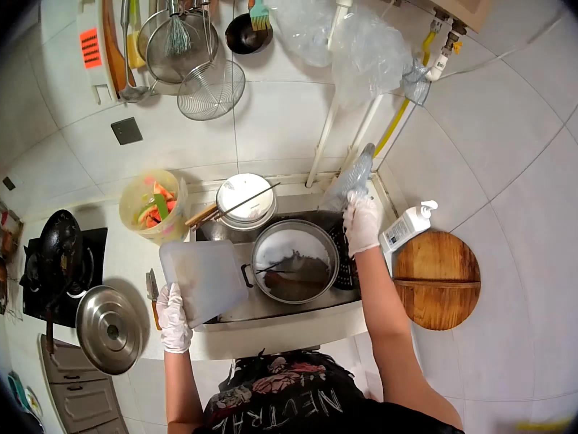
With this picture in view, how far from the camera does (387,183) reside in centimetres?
86.8

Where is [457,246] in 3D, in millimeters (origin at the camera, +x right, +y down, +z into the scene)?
(480, 86, 499)

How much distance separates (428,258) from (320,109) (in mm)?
568

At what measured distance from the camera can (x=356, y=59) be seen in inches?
10.63

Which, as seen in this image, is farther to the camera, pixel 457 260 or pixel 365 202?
pixel 457 260

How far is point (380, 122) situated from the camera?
2.281ft

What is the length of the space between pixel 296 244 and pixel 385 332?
595 mm

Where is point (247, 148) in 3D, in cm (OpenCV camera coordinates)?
(-14.0, -22.4, 70.4)

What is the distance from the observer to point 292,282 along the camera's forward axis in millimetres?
791

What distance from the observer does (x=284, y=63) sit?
440 mm

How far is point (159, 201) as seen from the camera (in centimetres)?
58.4

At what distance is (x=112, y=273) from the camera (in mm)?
598

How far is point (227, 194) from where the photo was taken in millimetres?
718

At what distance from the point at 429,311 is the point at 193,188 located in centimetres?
93.8

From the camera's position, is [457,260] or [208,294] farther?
[457,260]

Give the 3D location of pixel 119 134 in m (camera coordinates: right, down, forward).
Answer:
(-0.514, -0.245, 0.491)

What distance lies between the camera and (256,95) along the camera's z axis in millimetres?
521

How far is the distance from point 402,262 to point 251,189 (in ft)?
1.890

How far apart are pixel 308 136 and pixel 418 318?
28.31 inches

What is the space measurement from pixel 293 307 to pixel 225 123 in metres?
0.699
